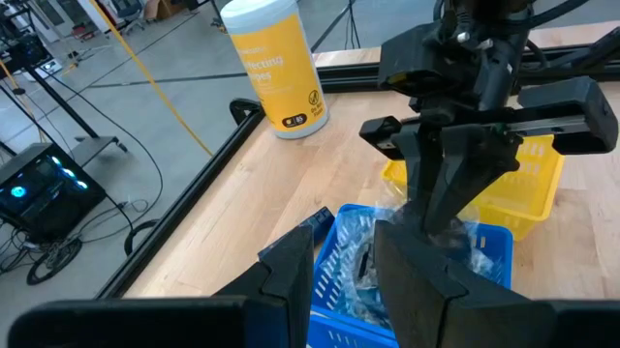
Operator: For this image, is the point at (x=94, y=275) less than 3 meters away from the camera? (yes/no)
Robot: Yes
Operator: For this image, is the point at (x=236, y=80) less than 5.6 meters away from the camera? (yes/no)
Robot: Yes
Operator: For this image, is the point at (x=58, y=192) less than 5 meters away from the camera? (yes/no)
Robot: Yes
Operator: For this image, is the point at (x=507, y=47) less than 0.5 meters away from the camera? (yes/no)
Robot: Yes
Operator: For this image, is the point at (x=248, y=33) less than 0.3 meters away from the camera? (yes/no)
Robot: No
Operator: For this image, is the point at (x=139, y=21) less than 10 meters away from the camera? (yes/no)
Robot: Yes
